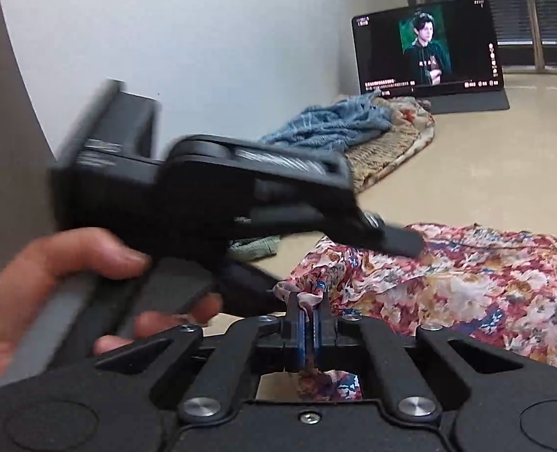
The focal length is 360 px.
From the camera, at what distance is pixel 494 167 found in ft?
1.12

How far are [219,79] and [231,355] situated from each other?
1.652ft

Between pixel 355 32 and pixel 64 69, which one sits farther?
pixel 355 32

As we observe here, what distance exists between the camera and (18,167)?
354 mm

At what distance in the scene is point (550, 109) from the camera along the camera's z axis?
0.42 meters

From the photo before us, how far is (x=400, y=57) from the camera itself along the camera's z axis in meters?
0.62

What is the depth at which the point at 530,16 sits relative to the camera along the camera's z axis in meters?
0.53

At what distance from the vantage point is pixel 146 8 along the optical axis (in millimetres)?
402

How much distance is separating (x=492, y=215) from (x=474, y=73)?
0.42 meters

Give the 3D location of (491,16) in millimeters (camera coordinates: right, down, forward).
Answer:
(387, -387, 512)

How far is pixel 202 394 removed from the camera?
0.06m

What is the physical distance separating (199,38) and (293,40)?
0.20m

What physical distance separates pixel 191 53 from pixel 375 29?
383mm

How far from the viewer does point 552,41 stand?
1.761 feet

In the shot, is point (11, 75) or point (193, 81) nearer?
point (11, 75)

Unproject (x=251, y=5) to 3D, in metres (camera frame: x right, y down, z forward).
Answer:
(-0.051, -0.358, 0.519)

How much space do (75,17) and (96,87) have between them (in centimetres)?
9.6

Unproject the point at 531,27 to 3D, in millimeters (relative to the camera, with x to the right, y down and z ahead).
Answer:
(521, -414, 545)

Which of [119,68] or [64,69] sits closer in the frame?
[64,69]

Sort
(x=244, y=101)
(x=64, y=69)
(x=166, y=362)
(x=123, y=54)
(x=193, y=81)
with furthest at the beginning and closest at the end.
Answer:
(x=244, y=101) > (x=193, y=81) > (x=123, y=54) > (x=64, y=69) > (x=166, y=362)

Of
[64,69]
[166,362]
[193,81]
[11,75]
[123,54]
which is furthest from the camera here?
[193,81]

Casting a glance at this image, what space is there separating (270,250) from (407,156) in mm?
209

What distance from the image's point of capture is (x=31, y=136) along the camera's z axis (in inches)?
13.83
